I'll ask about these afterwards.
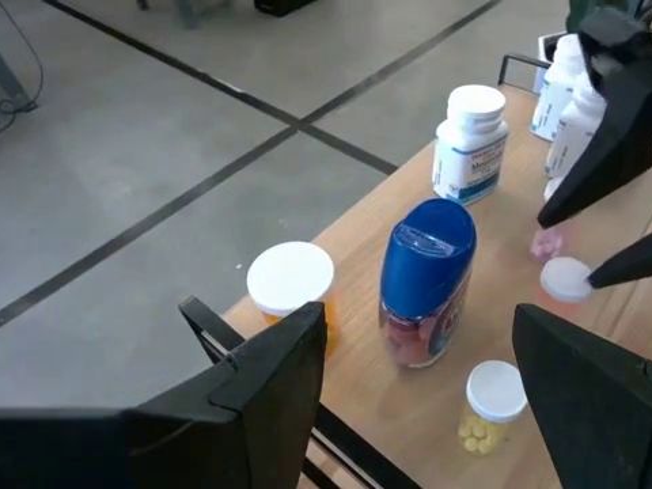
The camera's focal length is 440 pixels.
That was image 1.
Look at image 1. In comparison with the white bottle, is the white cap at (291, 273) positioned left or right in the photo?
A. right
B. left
B
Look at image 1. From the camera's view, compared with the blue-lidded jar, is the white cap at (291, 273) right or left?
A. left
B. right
A
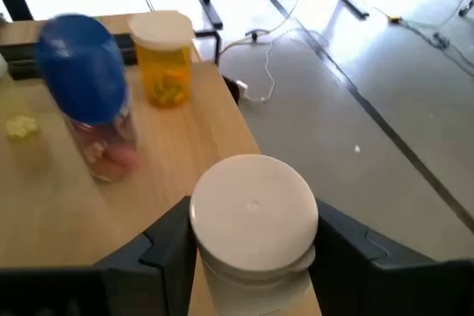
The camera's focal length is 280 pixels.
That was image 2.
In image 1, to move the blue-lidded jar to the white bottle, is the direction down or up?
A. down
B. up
B
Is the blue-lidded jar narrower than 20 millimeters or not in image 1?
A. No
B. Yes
A
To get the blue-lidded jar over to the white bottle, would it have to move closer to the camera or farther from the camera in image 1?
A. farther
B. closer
A
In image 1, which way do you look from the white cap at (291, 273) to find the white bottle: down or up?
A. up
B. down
A
